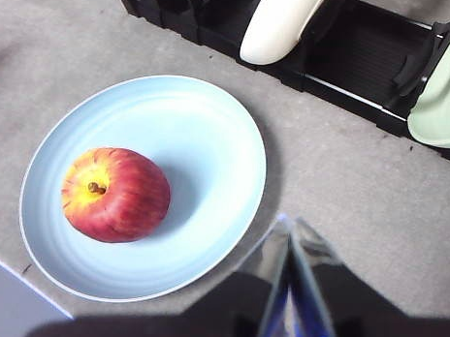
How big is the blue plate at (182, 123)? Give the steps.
Real size ≈ 19.9 cm
Edges: (51, 279), (233, 98)
Size in the image = sqrt((233 - 51)^2 + (279 - 98)^2) = 257 px
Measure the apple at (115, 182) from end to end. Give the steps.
Real size ≈ 6.6 cm
Edges: (112, 242), (118, 148)
Size in the image = sqrt((118 - 112)^2 + (242 - 148)^2) = 94 px
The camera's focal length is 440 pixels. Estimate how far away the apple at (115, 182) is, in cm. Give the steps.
Depth = focal length * real size / size in the image = 440 * 6.6 / 94 = 30.9 cm
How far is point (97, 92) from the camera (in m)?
0.43
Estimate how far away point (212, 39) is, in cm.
42.9
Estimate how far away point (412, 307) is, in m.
0.32
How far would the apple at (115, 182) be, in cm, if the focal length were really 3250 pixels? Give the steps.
Depth = focal length * real size / size in the image = 3250 * 6.6 / 94 = 228.2 cm
